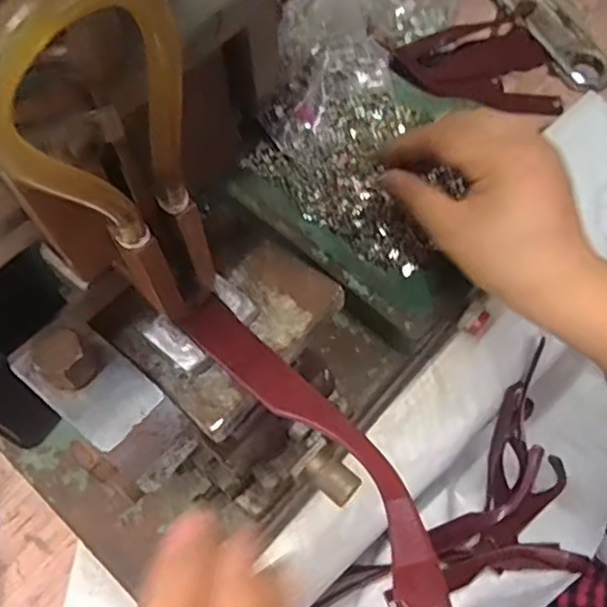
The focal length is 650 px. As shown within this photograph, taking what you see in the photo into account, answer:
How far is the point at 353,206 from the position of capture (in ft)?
1.387

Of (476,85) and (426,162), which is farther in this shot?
(476,85)

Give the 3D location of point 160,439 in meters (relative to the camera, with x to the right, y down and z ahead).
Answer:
(-0.053, 0.050, 0.240)

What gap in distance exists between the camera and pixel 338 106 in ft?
1.429

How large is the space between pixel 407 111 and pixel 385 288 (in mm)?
134

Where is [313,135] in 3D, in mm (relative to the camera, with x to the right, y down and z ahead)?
(7, -111, 428)

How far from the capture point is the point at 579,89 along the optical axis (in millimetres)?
541

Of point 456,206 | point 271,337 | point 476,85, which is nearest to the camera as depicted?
point 271,337

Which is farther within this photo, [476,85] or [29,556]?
[476,85]

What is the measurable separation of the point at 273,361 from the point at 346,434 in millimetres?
40

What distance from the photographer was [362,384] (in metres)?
0.395

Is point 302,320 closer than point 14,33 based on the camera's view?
No

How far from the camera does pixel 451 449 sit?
1.434ft

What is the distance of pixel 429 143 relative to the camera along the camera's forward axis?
1.138ft

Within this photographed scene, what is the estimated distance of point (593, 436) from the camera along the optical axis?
0.638 m

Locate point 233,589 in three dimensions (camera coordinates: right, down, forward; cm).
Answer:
(-2.0, 8.2, 18.7)

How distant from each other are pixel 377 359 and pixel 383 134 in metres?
0.152

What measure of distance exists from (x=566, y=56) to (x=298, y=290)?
42.5cm

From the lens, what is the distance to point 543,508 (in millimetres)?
526

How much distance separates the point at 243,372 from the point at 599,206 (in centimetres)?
38.3

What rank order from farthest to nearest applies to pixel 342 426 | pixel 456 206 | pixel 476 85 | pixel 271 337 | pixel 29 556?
pixel 476 85
pixel 29 556
pixel 456 206
pixel 271 337
pixel 342 426

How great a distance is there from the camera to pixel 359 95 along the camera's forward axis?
1.450 feet

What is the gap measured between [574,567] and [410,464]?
153 mm
